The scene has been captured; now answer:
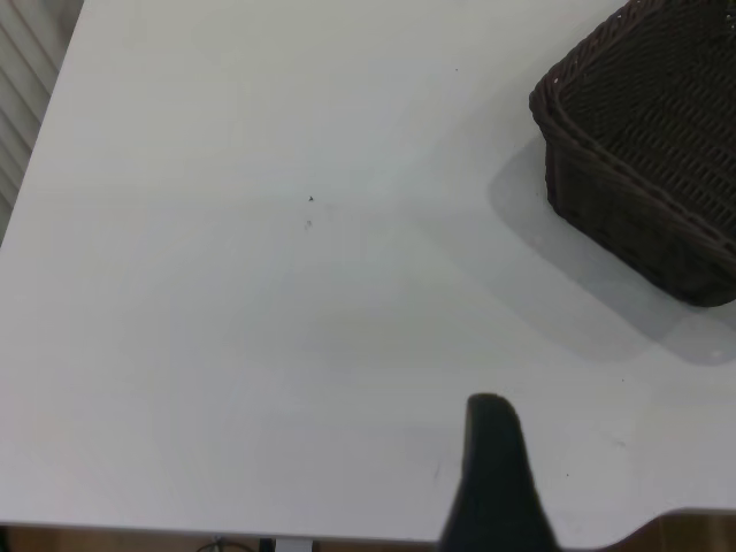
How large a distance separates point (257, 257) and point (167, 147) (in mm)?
123

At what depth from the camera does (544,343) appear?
0.450 meters

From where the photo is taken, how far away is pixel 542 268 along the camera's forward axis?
47.6cm

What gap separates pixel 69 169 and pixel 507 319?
1.117 ft

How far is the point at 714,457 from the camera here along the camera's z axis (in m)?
0.414

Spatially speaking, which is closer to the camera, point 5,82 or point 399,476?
point 399,476

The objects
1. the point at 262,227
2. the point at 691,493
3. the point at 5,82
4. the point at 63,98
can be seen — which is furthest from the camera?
the point at 5,82

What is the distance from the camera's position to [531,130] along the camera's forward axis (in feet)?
1.744

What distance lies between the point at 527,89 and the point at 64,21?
1.515ft

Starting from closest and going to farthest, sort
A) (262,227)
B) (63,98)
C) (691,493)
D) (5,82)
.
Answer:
(691,493)
(262,227)
(63,98)
(5,82)

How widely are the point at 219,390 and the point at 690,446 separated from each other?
11.26 inches

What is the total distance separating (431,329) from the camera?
45.8cm

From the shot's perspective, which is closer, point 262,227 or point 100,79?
point 262,227

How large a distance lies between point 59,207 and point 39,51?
26.4 centimetres

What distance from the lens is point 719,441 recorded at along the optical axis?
0.419 metres

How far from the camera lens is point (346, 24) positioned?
58.9cm

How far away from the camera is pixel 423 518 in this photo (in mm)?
403

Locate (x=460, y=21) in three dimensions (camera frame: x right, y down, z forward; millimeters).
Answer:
(70, -218, 587)

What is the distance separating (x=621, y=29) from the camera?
1.445ft

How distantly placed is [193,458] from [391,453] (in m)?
0.119

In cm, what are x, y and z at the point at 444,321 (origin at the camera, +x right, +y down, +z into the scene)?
(4.5, 2.4, 46.0)

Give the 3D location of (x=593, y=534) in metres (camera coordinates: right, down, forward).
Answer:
(0.121, 0.139, 0.396)

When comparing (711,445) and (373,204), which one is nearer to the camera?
(711,445)
